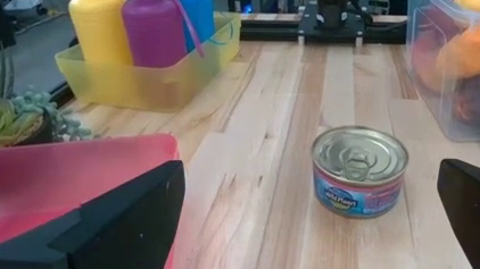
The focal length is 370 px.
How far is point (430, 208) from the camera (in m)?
0.33
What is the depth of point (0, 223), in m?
0.33
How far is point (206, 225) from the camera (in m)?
0.32
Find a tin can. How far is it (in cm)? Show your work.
Position in the image: (358, 154)
Edges: (313, 171), (403, 171)
Size in pixels = 403 - 313 = 90 px
Real size ≈ 7.7 cm
Distance = focal length · real size / size in pixels = 370 · 7.7 / 90 = 31.7 cm
